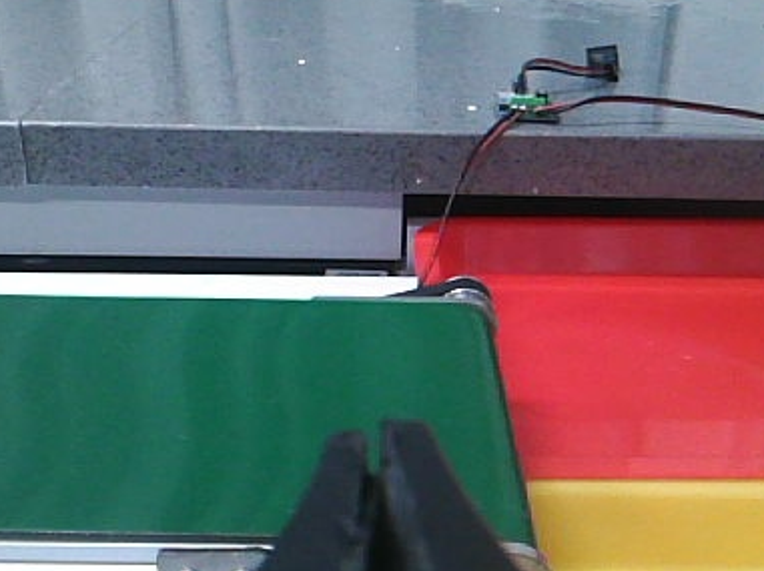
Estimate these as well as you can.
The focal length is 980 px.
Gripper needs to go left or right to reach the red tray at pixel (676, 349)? right
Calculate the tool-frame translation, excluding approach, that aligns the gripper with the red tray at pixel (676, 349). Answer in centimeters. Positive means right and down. [15.9, 17.2]
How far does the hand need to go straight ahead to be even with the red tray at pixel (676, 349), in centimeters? 37.7
